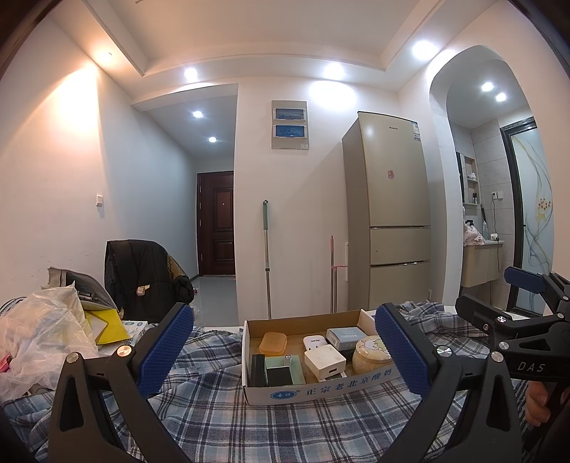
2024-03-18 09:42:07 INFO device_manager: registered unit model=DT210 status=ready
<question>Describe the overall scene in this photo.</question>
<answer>This is an indoor room with white walls, recessed ceiling lights and an arched opening on the right. Plaid fabric covers the foreground, with a shallow box of small objects in the middle and bags on the left. Black gripper parts with blue pads show along the bottom and right edges.</answer>
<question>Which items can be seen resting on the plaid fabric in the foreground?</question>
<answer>A shallow box of small items, a clear plastic bag, and a dark backpack-like item.</answer>
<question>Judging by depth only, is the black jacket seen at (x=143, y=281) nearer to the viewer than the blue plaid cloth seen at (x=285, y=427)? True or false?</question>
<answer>false</answer>
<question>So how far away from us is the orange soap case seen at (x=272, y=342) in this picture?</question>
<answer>0.352 m</answer>
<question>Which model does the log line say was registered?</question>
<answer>The registered model is DT210.</answer>
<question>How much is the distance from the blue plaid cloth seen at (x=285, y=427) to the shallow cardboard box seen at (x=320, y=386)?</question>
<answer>0.069 m</answer>
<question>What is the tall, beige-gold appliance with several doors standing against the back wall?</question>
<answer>It is a refrigerator.</answer>
